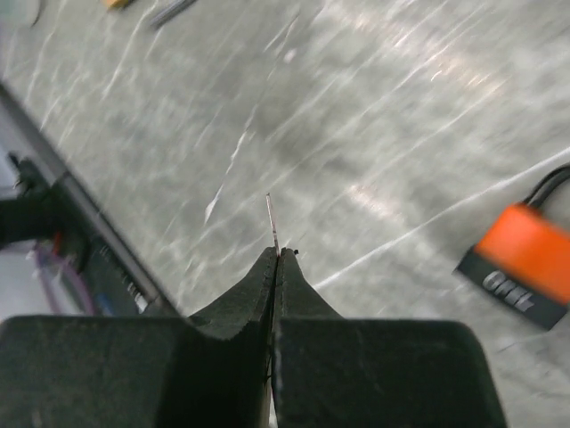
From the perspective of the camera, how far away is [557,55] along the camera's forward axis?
15.4cm

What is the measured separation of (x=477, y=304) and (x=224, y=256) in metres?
0.191

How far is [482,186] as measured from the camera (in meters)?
0.178

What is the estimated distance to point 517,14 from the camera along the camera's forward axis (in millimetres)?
160

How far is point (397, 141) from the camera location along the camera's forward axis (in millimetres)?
200

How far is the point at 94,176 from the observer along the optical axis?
0.408m

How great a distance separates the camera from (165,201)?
33.4 cm

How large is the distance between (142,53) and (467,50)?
281mm

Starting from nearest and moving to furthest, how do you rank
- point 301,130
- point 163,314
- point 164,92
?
point 301,130 → point 164,92 → point 163,314

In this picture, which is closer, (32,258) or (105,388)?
(105,388)

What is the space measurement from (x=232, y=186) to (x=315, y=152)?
8.2 cm

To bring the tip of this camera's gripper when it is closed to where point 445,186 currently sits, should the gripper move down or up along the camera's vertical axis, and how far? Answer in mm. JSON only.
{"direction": "up", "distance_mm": 32}

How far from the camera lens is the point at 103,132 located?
384 millimetres

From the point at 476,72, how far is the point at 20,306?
773 mm

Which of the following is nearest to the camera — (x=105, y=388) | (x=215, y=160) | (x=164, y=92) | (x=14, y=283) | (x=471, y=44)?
(x=105, y=388)

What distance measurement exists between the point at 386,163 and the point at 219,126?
14.2 centimetres

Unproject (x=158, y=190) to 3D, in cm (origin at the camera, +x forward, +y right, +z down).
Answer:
(33.9, -12.9, -2.1)

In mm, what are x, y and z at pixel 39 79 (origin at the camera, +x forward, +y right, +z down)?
(462, -336, -176)

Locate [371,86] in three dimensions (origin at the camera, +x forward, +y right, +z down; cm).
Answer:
(20.4, 4.7, -7.3)

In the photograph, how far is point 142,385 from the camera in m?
0.030

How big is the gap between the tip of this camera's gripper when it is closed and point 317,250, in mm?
95

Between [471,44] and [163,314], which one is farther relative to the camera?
[163,314]

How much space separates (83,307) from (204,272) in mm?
261

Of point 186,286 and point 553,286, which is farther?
point 186,286

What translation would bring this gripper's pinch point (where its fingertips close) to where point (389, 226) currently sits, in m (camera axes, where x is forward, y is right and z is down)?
(0.060, 0.064, -0.010)

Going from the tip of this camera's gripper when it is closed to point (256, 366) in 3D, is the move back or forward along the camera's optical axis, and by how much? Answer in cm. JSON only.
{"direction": "back", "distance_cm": 10.0}

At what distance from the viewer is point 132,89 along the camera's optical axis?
1.122ft
